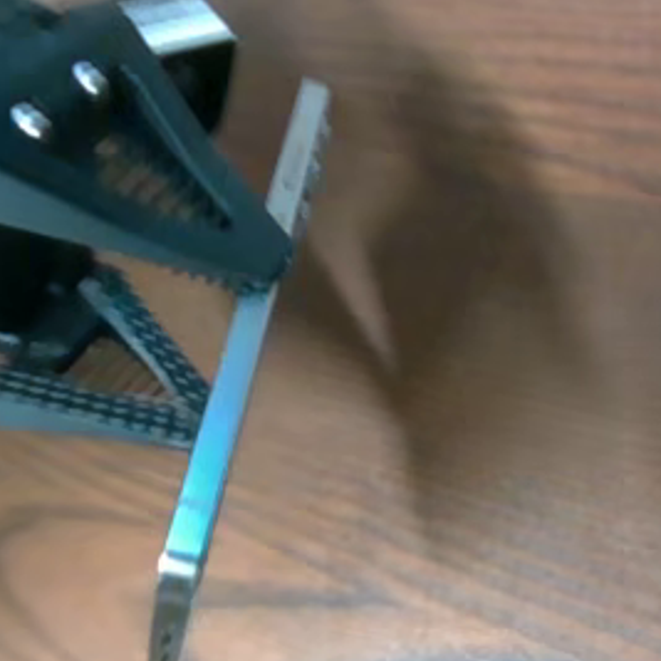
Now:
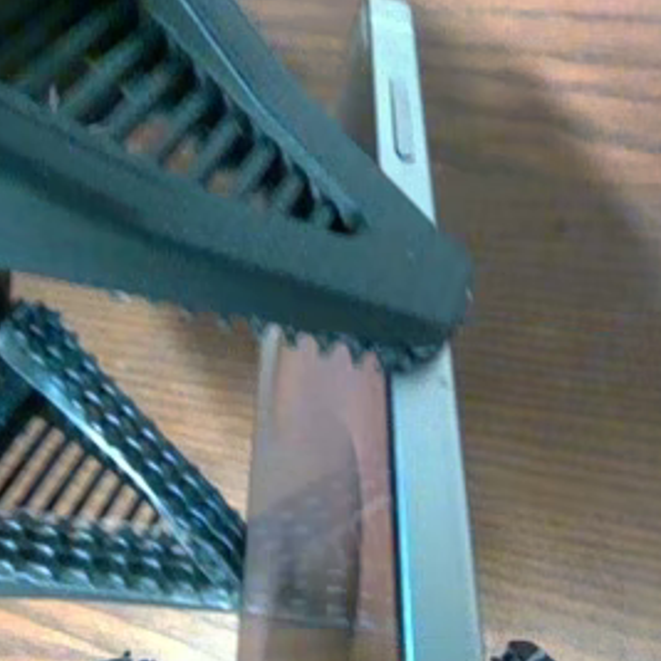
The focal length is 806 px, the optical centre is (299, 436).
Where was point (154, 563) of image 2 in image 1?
[163, 420]
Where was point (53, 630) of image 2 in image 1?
[124, 503]
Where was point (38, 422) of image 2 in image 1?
[104, 339]
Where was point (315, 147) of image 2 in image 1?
[219, 190]
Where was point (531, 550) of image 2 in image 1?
[458, 463]
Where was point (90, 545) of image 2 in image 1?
[125, 406]
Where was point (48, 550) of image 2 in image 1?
[100, 406]
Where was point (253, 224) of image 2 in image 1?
[176, 228]
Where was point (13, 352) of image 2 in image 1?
[92, 294]
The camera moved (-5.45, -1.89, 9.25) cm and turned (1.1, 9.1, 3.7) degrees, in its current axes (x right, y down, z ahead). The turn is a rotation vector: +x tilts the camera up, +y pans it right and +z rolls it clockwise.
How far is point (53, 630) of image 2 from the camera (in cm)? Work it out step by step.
Same point in image 1: (124, 503)
Lens distortion: small
With the camera's turn undone = (124, 503) rotated by (-1.1, -9.1, -3.7) degrees = (-11, 538)
Parallax in y = 538 − 630 = -92 px
Pixels from centre = 538 − 436 = 102 px
Depth = (focal length × move down − pixels from centre × move ahead) ÷ parallax = (806 × (-1.89) − 102 × 9.25) ÷ (-92) = (-1523.34 − 943.5) ÷ (-92) = -2466.84 ÷ (-92) = 26.8 cm
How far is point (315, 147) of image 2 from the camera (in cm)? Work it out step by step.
Same point in image 1: (219, 190)
Lens distortion: small
With the camera's turn undone = (219, 190) rotated by (-1.1, -9.1, -3.7) degrees = (72, 210)
Parallax in x = 72 − 315 = -243 px
Pixels from centre = 72 − 299 = -227 px
Depth = (focal length × move right − pixels from centre × move ahead) ÷ parallax = (806 × (-5.45) − (-227) × 9.25) ÷ (-243) = (-4392.7 − (-2099.75)) ÷ (-243) = -2292.95 ÷ (-243) = 9.4 cm
